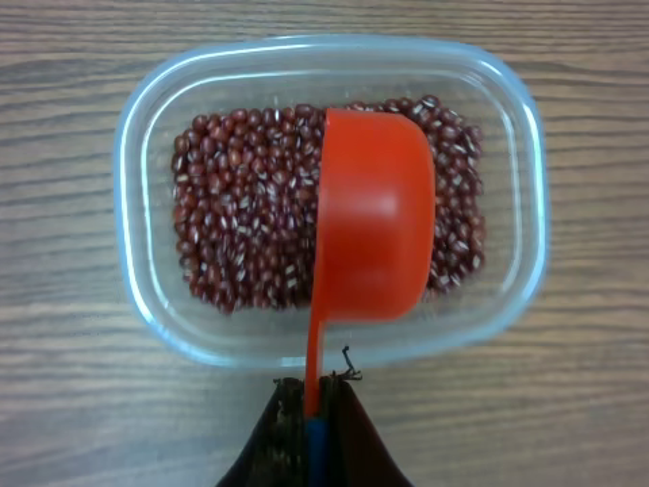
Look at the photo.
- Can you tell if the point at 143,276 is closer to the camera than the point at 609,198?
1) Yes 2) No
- 1
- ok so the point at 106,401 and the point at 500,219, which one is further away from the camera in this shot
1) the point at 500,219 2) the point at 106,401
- 2
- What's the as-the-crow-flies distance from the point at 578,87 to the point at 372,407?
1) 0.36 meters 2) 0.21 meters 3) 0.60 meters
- 2
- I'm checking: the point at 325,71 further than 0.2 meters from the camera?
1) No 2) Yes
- 1
